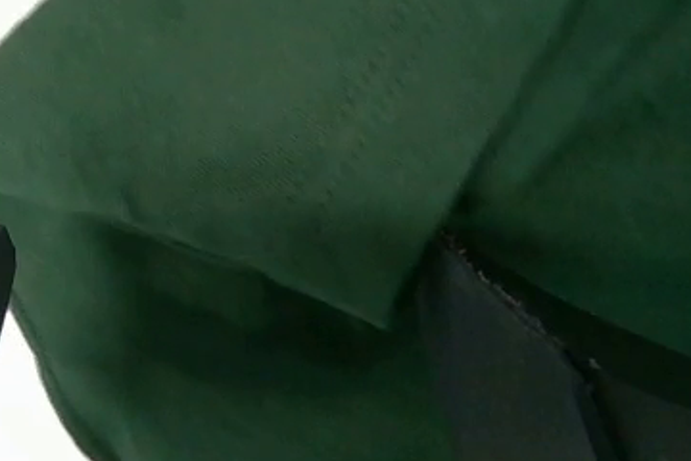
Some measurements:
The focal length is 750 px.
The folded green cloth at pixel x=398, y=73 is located 0.05 metres from the end effector's fingertips.
